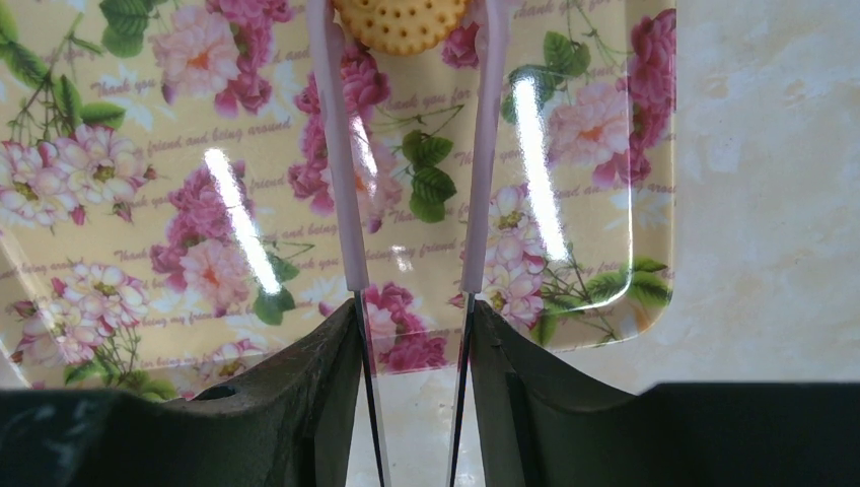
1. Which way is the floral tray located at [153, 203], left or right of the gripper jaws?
left
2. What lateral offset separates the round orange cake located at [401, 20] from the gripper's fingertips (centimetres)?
0.6 left
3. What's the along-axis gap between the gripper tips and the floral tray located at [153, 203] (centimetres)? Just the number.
5.2
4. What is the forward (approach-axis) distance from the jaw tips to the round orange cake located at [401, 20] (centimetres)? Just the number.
7.0
